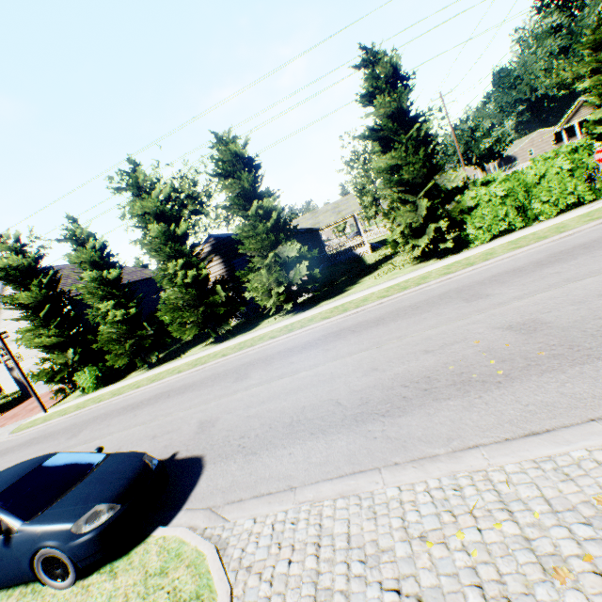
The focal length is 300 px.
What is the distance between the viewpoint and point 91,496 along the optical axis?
4.88m

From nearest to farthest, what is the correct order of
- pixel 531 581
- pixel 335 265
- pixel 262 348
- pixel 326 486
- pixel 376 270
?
pixel 531 581
pixel 326 486
pixel 262 348
pixel 376 270
pixel 335 265

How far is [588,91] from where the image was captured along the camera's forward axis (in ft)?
100

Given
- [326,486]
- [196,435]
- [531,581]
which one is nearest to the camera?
[531,581]

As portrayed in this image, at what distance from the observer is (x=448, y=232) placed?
15891 mm

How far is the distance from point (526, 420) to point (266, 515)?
3.85 metres

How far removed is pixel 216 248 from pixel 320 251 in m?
14.9

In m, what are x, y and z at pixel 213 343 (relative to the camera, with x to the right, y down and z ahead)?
(-5.72, 2.78, 19.56)

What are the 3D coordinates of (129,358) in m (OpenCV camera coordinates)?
(-10.92, 3.68, 19.14)

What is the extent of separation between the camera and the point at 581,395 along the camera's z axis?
409 cm

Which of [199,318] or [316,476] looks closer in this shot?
[316,476]

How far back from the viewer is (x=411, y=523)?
338 centimetres

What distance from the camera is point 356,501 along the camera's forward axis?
3941mm

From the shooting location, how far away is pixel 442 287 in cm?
1116

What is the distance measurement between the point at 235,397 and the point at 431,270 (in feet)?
33.4

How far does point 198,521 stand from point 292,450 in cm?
183

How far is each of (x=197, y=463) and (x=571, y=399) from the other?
676cm

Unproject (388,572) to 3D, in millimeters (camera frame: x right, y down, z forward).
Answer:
(872, 2719, 3016)

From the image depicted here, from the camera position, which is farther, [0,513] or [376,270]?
[376,270]

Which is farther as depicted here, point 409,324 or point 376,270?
point 376,270

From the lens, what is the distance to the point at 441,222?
14.4 meters

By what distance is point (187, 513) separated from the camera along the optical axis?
16.8ft

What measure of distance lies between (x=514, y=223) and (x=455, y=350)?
37.4 ft
